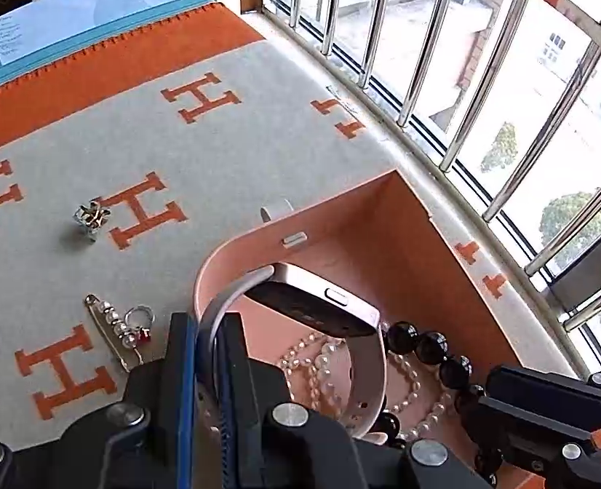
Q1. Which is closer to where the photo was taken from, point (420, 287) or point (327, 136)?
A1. Point (420, 287)

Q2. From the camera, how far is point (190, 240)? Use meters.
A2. 0.262 meters

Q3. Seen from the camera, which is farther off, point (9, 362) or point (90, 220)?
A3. Point (90, 220)

